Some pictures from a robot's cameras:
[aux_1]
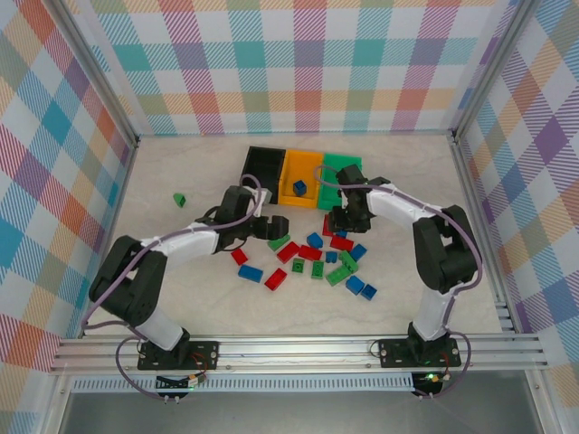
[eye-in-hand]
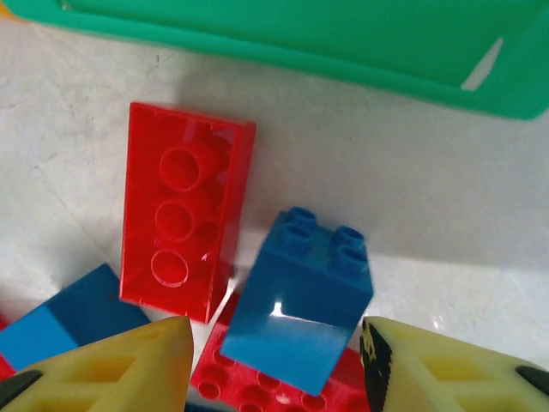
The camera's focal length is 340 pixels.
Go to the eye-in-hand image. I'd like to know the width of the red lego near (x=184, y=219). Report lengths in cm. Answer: 3.6
